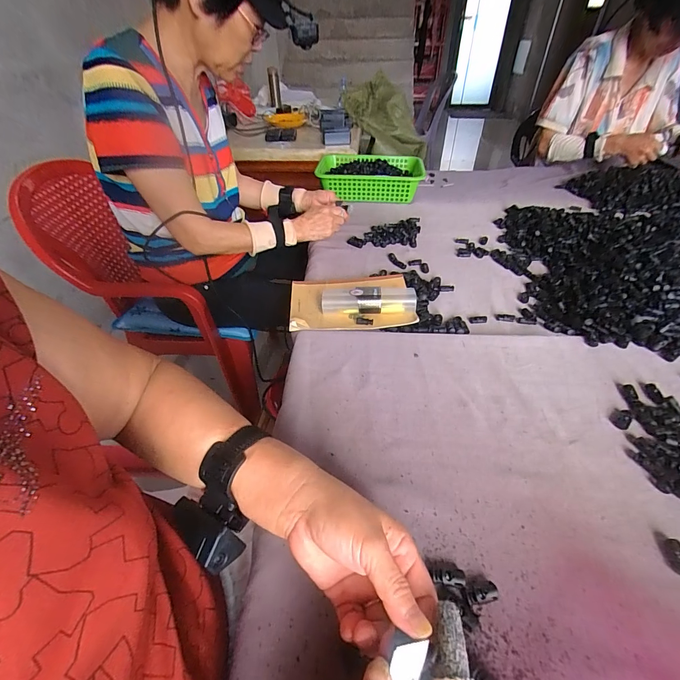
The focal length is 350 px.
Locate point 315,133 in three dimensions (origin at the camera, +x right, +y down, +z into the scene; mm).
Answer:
(-133, -1101, 1887)

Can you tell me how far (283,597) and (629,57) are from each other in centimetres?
157.3

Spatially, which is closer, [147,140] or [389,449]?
[389,449]

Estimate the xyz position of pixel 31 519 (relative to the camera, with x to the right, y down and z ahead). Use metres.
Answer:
(-0.136, 0.079, 0.156)

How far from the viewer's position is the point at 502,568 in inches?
12.33

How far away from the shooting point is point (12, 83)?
38.33 inches

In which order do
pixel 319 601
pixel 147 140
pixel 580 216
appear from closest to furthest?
1. pixel 319 601
2. pixel 147 140
3. pixel 580 216

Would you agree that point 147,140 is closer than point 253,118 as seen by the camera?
Yes

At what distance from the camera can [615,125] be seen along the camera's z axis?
3.809 feet

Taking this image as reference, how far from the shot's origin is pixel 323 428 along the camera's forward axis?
0.42 m

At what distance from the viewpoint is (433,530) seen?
336 mm

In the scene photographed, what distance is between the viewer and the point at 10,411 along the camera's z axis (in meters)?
0.17

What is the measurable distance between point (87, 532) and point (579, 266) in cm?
81.4

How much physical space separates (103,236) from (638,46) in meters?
1.57

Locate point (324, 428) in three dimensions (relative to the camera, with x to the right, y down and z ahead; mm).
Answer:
(-18, 104, 418)

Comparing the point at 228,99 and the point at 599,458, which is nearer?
the point at 599,458

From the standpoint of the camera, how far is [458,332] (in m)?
0.56

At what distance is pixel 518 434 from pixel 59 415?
432 mm

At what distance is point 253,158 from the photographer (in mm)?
1639

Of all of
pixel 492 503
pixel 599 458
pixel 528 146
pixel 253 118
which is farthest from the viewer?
pixel 253 118

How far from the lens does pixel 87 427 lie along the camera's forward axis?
0.21 meters

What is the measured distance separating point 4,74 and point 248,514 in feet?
4.46

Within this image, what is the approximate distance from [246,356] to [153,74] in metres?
0.56
